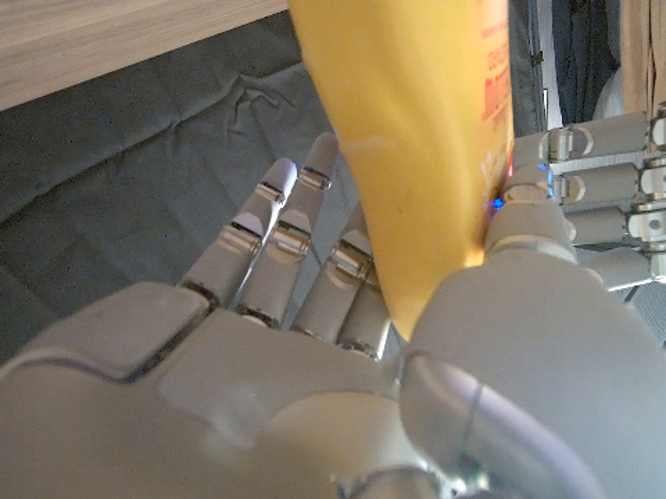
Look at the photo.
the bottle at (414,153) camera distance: 79 mm
